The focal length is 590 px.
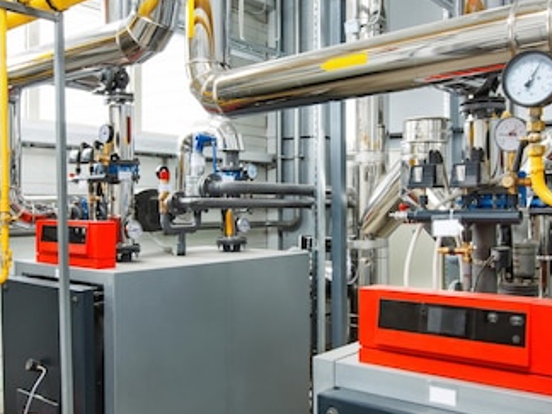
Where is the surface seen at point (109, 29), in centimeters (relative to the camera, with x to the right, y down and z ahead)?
(-65, -69, 231)

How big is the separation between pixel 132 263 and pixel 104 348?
404mm

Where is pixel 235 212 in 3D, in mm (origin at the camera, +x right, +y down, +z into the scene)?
(-217, 29, 3195)

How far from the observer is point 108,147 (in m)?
2.48

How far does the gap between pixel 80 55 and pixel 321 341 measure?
5.43 ft

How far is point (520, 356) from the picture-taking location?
106 cm

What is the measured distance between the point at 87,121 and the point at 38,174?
62cm

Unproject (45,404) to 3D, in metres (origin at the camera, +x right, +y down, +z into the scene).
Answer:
(-0.83, 0.71, 2.11)

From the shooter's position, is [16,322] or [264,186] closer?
[16,322]

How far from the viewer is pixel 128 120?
8.52ft

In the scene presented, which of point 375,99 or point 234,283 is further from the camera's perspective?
point 375,99

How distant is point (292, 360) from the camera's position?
107 inches

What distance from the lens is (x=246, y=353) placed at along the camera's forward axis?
2.49 m

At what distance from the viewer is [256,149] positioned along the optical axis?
16.8 feet

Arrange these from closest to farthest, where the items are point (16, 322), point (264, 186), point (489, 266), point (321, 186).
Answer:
1. point (489, 266)
2. point (16, 322)
3. point (321, 186)
4. point (264, 186)

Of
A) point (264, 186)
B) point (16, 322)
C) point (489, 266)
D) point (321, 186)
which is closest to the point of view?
point (489, 266)

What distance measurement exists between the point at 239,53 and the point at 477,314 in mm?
3427

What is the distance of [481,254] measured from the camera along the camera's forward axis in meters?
1.64

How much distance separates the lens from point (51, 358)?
81.8 inches

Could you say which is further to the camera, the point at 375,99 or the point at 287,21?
the point at 287,21

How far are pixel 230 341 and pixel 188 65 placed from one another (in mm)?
1157

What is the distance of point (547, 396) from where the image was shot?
3.40ft

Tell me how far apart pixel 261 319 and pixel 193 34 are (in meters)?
1.24
